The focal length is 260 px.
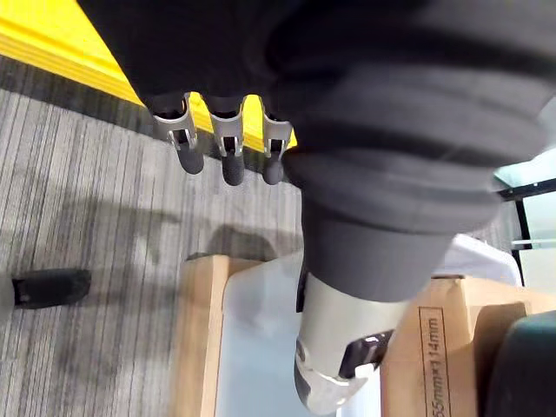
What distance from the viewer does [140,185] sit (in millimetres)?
568

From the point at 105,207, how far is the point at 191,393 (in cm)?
40.3

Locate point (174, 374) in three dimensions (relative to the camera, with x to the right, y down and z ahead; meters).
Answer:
(-0.224, 0.323, 0.538)

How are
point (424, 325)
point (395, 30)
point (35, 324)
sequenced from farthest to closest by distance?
point (35, 324) > point (424, 325) > point (395, 30)

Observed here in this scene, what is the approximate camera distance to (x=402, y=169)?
6.0 cm

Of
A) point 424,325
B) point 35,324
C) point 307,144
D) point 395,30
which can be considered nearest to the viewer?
point 395,30

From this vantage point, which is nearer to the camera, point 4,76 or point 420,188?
point 420,188

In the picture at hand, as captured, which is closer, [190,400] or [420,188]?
[420,188]

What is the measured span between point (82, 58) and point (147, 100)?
41.9 centimetres

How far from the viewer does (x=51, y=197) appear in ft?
1.58

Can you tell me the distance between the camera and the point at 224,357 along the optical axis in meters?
0.46

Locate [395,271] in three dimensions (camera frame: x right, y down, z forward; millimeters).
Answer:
(31, 15, 73)

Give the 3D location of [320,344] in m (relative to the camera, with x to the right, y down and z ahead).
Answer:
(0.013, 0.044, 0.091)

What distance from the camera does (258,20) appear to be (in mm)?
59

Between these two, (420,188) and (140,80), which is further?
(140,80)

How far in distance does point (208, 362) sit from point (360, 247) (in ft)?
1.66

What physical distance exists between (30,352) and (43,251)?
6.53 inches

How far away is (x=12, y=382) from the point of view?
407 millimetres

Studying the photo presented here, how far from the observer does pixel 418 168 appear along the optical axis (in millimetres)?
60

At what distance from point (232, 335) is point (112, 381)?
248 mm

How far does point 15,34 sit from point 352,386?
21.74 inches

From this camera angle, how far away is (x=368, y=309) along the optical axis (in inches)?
3.10

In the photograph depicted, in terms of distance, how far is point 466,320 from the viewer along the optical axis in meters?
0.17
